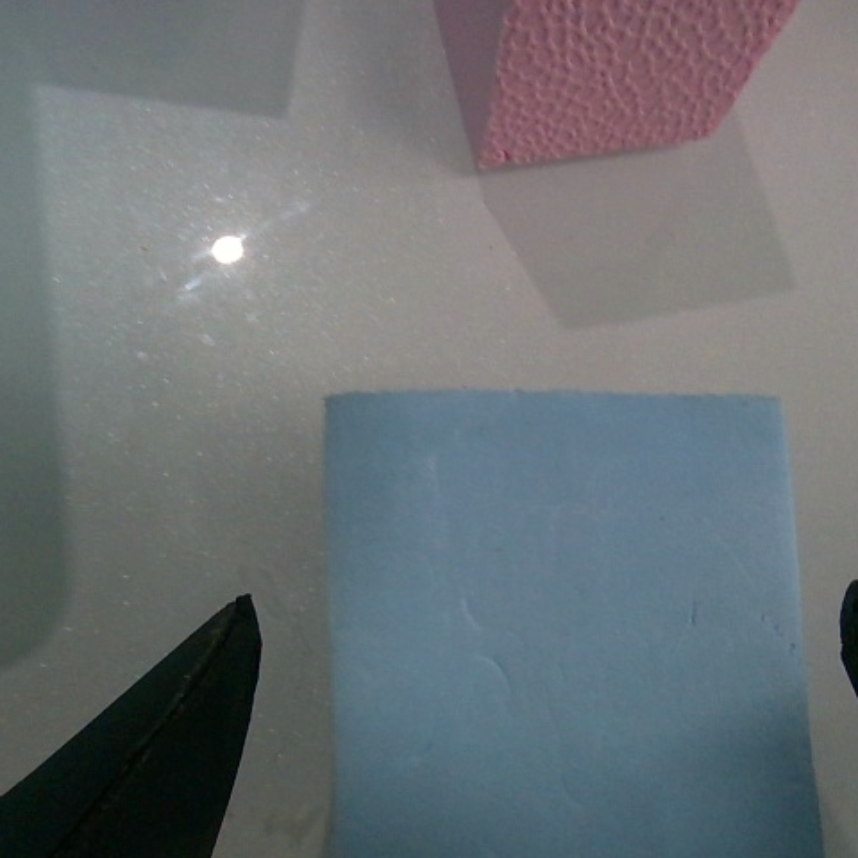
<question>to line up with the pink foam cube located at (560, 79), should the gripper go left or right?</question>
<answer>right</answer>
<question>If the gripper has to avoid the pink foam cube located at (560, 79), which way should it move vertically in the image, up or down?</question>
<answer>down</answer>
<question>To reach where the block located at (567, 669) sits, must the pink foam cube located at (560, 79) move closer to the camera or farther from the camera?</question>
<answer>closer</answer>
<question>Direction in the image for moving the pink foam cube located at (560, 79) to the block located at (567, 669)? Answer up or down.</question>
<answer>down</answer>
